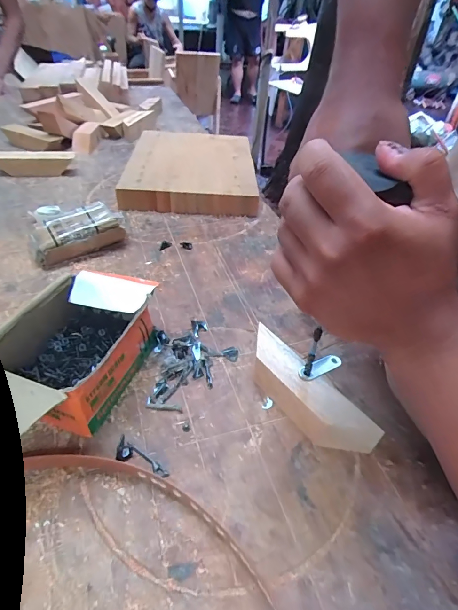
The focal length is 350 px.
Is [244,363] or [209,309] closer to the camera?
[244,363]

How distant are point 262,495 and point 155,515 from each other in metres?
0.088

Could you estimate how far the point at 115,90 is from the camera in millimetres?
1088

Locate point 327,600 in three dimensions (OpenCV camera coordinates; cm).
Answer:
(7.0, 21.0, 24.8)

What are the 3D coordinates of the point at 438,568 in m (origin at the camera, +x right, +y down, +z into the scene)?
(0.159, 0.199, 0.264)

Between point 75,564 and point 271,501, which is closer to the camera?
point 75,564

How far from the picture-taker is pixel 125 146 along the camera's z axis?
894 millimetres

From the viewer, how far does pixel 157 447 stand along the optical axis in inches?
12.59

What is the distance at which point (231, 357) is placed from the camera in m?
0.402

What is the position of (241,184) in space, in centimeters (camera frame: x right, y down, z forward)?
(2.3, -22.4, 65.1)

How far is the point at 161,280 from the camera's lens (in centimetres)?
49.8

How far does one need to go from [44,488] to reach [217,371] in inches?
7.37

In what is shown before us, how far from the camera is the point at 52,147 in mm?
800

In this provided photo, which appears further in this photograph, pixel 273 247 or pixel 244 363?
pixel 273 247

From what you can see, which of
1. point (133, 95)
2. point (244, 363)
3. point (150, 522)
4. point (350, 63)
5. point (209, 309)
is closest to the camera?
point (350, 63)

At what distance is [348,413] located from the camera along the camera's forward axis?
31.3 centimetres

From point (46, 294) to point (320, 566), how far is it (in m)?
0.337

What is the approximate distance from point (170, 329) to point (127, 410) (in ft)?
0.377

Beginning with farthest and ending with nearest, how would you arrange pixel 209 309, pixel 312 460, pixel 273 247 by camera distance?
pixel 273 247 → pixel 209 309 → pixel 312 460

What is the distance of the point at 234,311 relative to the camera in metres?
0.459

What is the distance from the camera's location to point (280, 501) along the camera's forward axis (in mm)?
293

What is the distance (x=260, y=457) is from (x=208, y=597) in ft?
0.352
